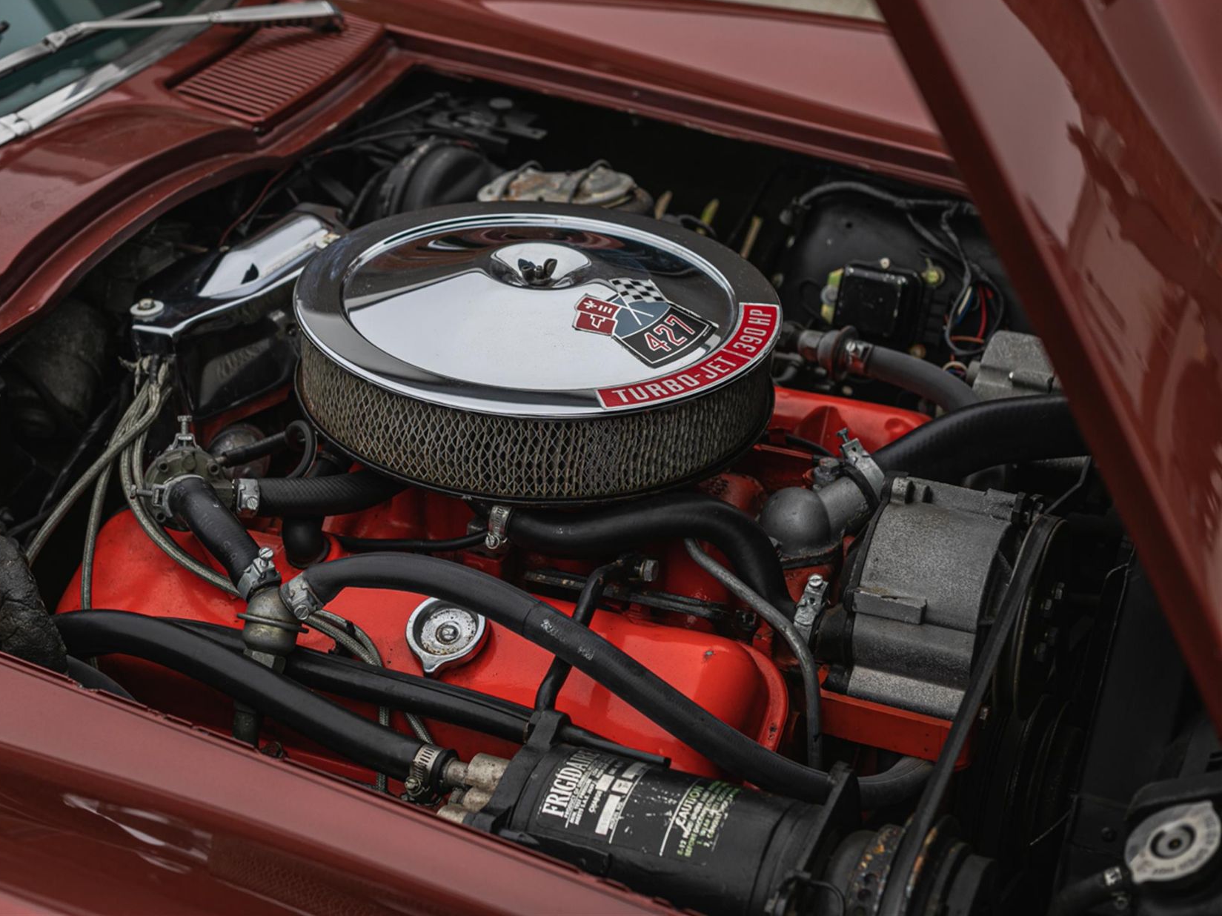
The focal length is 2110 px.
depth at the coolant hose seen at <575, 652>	1.41 meters
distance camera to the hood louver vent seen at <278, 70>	2.05 meters
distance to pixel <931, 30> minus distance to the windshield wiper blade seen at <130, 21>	-0.80 meters
